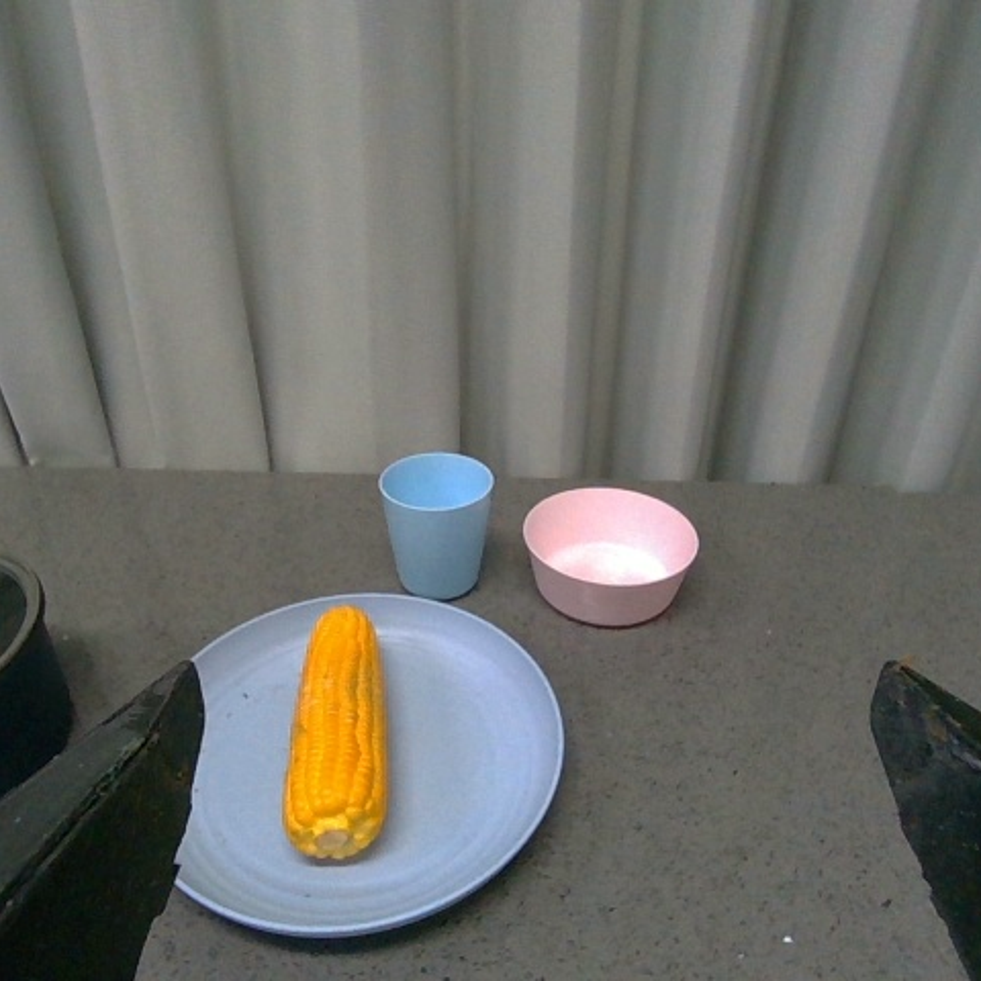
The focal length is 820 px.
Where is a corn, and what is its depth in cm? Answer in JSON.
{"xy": [334, 806], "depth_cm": 36.9}
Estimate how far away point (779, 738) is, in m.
0.46
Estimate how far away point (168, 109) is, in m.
0.58
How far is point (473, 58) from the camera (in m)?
0.59
